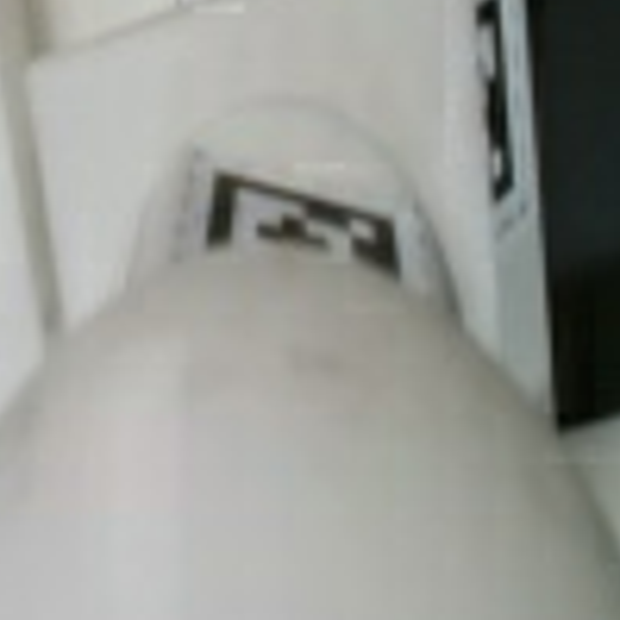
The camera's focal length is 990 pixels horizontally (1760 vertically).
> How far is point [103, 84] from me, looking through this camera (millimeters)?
I'd estimate 123 mm.
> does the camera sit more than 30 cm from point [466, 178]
No
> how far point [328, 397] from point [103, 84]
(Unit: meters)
Looks like 0.07 m.
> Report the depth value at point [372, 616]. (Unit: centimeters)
The depth is 5 cm.
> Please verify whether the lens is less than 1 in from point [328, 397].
No
